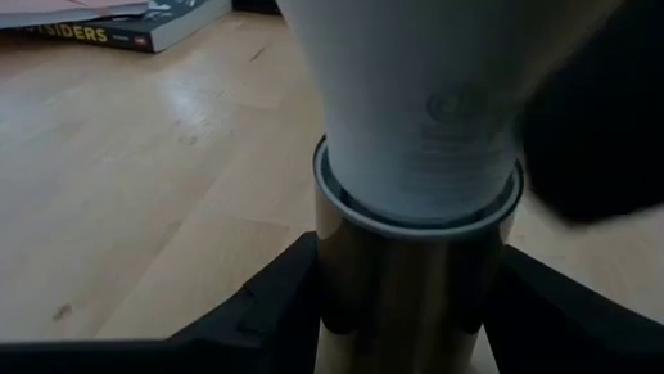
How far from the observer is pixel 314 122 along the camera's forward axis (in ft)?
0.804

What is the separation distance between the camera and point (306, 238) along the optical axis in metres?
0.101

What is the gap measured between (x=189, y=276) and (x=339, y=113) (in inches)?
4.30

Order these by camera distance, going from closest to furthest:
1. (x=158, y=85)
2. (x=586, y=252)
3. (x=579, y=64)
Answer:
1. (x=579, y=64)
2. (x=586, y=252)
3. (x=158, y=85)

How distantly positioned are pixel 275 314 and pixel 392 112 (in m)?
0.036

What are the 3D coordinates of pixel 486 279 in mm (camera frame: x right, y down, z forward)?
(31, 18, 81)

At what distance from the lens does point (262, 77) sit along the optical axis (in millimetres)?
290

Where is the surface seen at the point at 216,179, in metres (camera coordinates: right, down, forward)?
(-0.053, -0.004, 0.197)

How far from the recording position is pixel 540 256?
169 millimetres

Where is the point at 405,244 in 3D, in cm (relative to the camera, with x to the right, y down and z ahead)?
(1.3, 1.0, 7.0)

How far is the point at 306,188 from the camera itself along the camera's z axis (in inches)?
7.68

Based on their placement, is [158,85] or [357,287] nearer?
[357,287]

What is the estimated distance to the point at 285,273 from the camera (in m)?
0.082

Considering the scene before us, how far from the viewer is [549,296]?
0.069 meters

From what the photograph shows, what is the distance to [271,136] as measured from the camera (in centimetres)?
22.9

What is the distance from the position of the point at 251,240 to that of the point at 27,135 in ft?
0.461

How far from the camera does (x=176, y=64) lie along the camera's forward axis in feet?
0.986

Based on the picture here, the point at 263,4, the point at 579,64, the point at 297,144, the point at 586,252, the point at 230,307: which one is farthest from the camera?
the point at 263,4

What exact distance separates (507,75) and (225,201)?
0.496ft

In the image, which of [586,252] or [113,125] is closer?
[586,252]

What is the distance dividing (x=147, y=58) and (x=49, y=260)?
0.194 m

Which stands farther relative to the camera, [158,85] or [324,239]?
[158,85]

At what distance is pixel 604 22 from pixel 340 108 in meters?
0.036
